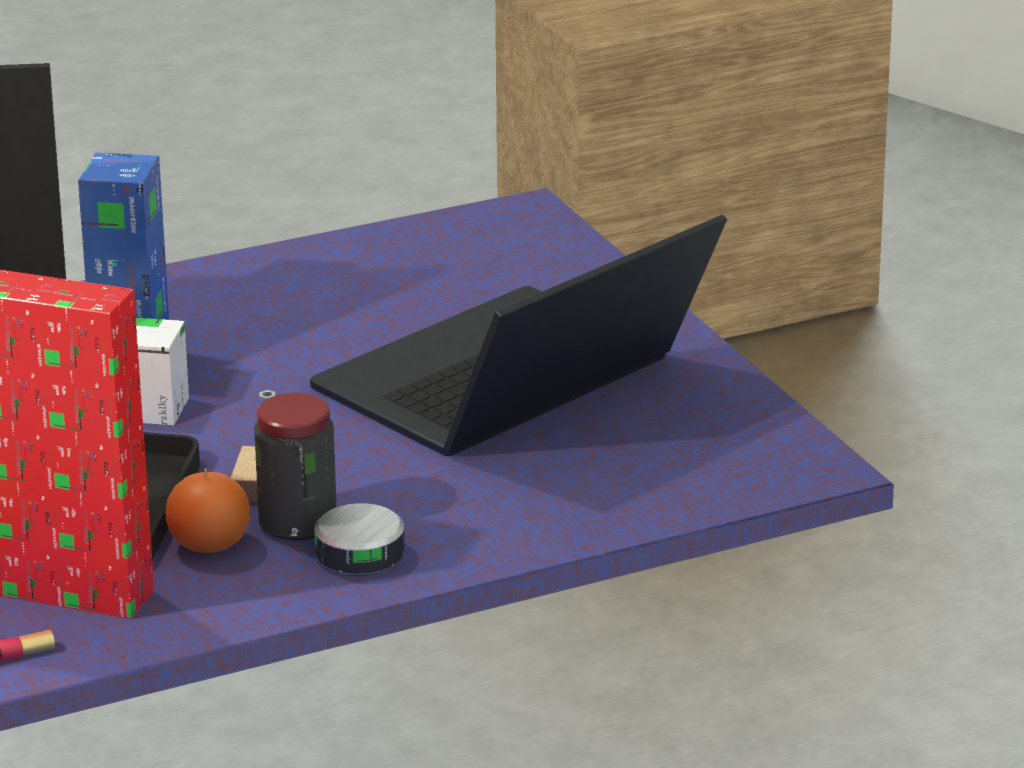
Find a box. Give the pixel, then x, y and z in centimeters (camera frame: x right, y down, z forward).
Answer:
(125, 228), at (-39.6, -15.9, 343.2)

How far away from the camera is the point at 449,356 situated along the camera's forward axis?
352.9 centimetres

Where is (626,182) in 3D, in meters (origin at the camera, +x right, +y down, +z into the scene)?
(0.166, -0.293, 4.872)

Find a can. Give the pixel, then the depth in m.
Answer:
(359, 539), 3.145 m

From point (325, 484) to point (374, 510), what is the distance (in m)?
0.053

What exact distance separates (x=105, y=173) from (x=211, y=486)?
43.0 centimetres

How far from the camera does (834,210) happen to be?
5056 millimetres

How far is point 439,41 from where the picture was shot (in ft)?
20.206

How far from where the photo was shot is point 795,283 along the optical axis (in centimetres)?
508.3

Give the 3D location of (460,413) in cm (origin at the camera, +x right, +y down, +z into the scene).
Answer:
(-5.1, 2.9, 331.6)

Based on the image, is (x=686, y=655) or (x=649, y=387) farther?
(x=686, y=655)

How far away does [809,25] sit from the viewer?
4.894 m

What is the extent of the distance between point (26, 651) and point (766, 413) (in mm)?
838

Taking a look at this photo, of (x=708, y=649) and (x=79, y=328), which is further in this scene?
(x=708, y=649)

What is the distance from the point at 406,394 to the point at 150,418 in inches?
10.36

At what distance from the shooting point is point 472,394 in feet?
10.814

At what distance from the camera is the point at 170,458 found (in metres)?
3.355

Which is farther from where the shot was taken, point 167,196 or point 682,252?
point 167,196

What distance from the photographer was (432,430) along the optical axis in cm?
338.4
